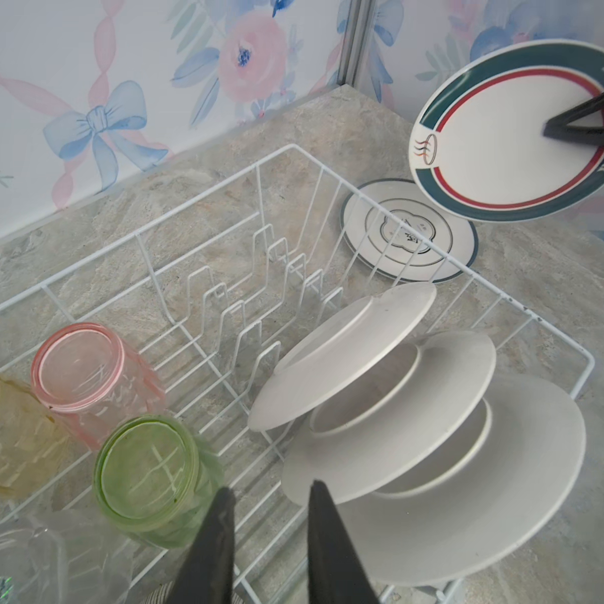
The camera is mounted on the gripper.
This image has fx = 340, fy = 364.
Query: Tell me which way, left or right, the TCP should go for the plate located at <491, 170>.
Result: Right
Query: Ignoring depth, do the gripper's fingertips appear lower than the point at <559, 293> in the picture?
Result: Yes
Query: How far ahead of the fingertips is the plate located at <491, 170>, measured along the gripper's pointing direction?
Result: 310 mm
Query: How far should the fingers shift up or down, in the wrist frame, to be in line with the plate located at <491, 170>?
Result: Up: 51 mm
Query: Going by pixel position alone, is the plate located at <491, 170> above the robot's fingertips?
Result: Yes
